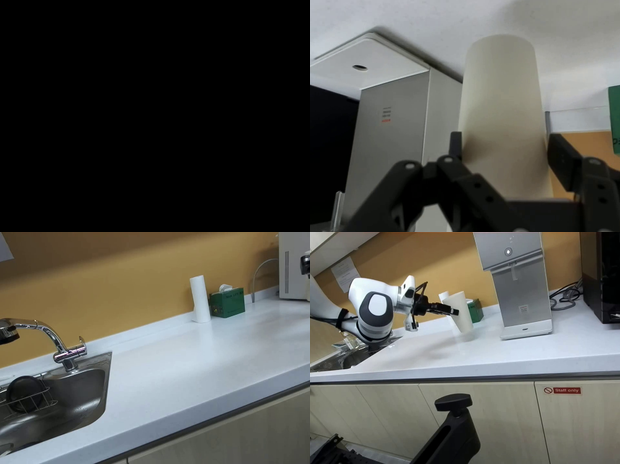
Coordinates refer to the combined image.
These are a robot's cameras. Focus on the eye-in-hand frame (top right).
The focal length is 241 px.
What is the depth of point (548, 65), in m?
0.355
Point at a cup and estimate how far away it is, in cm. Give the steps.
Location: (502, 98)
Opposite edges: (459, 123), (543, 114)
Size in the image = √((543 − 459)² + (123 − 114)²) = 84 px
True size ≈ 6.1 cm
Depth = focal length × true size ÷ size in the image = 241 × 6.1 ÷ 84 = 17.5 cm
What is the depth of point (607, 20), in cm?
25.1
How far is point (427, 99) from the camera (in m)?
0.338
